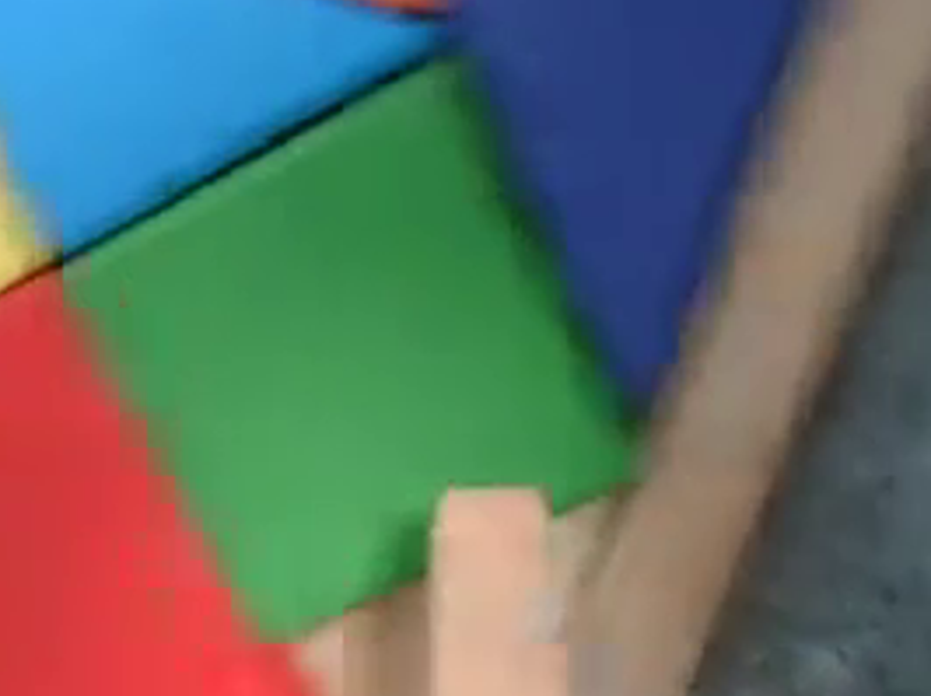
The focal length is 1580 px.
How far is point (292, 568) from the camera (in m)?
0.134
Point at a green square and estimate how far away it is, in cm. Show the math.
Location: (337, 334)
Edges: (155, 449), (548, 264)
Apparent size = √((548 − 155)² + (449 − 264)²) = 434 px
Physical size ≈ 3.6 cm
Distance = focal length × physical size ÷ apparent size = 1580 × 3.6 ÷ 434 = 13.1 cm
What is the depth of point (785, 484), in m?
0.132
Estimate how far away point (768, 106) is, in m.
0.117
